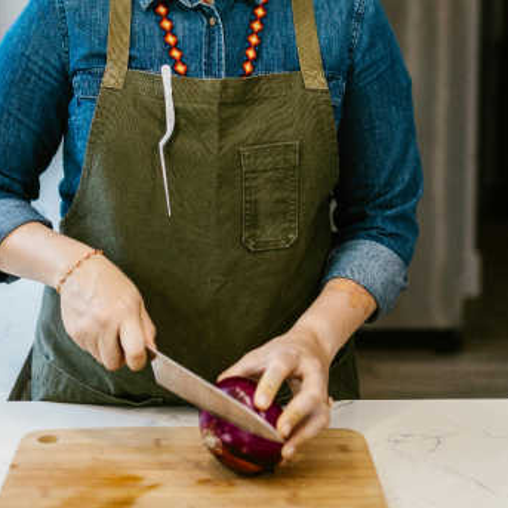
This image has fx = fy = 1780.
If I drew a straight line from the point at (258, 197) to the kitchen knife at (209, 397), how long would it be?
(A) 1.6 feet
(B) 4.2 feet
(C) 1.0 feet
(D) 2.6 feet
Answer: (C) 1.0 feet
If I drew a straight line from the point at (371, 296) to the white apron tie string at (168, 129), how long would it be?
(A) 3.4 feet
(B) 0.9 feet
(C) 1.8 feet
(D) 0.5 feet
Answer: (B) 0.9 feet
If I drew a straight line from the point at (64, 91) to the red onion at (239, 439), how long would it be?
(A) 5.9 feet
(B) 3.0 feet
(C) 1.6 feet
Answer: (C) 1.6 feet
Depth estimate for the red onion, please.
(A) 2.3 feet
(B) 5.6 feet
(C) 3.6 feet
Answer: (B) 5.6 feet
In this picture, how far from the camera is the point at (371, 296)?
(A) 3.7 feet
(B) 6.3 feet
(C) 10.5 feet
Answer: (B) 6.3 feet
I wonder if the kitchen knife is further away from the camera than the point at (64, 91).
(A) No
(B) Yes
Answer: (A) No
